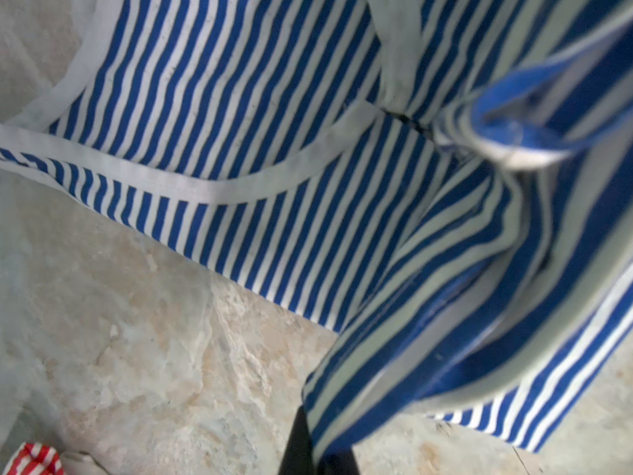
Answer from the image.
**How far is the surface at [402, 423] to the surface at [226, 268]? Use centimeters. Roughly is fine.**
15

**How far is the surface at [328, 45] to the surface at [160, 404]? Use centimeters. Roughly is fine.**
24

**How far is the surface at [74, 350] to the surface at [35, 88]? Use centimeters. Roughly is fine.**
16

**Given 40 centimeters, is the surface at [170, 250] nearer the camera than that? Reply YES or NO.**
YES

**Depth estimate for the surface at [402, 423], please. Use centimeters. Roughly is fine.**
19

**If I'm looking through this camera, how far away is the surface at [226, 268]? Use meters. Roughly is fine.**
0.18

